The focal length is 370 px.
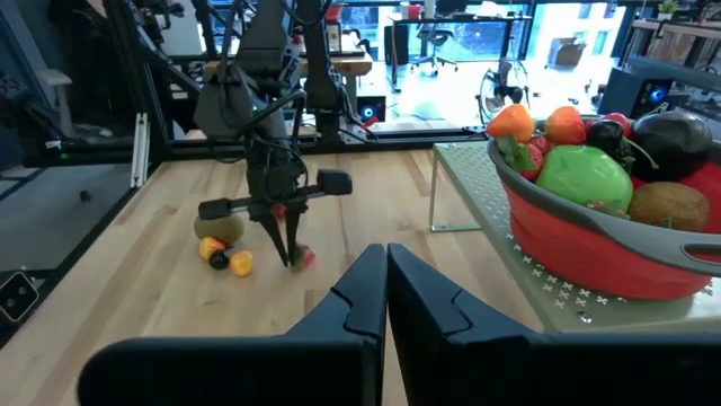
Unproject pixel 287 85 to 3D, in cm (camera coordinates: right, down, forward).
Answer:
(-8.4, -13.8, 42.9)

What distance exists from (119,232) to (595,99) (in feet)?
13.610

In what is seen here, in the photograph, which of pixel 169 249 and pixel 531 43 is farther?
pixel 531 43

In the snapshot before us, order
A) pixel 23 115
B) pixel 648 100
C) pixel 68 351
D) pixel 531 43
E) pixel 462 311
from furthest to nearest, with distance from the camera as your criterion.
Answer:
pixel 531 43
pixel 648 100
pixel 23 115
pixel 68 351
pixel 462 311

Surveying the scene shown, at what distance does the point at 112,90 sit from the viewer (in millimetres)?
749

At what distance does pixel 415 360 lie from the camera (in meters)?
0.075

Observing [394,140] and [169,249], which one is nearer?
[169,249]

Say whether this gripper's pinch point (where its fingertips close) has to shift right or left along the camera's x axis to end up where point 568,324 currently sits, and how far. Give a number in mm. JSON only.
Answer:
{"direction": "right", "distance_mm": 127}

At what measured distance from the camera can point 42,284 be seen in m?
0.445

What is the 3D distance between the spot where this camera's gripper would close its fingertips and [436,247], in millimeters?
430

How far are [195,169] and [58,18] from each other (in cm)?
37.4

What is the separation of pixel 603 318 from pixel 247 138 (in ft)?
1.197

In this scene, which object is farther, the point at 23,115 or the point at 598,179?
the point at 23,115

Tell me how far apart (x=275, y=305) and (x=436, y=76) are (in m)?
3.540

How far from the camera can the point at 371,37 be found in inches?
142.22

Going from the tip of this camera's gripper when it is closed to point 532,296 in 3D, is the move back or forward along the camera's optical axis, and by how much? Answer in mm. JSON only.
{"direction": "forward", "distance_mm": 156}

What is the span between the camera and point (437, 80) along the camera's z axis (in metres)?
3.572

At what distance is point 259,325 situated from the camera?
40.7 centimetres

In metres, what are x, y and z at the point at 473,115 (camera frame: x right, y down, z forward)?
(0.951, -0.725, 3.051)

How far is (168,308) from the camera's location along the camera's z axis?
16.87 inches

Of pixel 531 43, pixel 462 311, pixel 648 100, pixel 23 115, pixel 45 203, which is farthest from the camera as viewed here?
pixel 531 43

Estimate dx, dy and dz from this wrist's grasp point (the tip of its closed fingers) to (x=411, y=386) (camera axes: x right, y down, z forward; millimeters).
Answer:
(1, 21, -30)

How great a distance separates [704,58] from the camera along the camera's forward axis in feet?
9.468

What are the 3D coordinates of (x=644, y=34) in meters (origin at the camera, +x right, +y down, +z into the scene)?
(2.437, -1.434, 3.096)

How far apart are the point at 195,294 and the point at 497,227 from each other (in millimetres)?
358

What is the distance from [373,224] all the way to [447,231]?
11.4 cm

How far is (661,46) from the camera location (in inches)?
116.33
